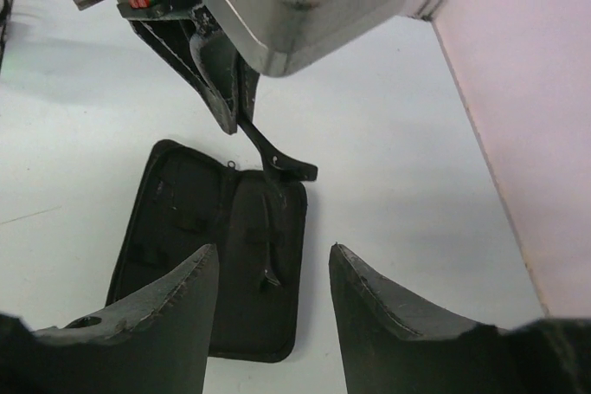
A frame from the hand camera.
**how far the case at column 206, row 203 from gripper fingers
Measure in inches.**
11.1 in.

